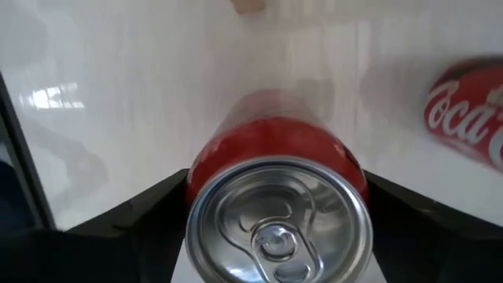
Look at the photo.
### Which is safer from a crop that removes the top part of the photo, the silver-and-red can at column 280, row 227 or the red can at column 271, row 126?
the silver-and-red can

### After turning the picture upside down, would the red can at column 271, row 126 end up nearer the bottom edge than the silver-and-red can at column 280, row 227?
yes

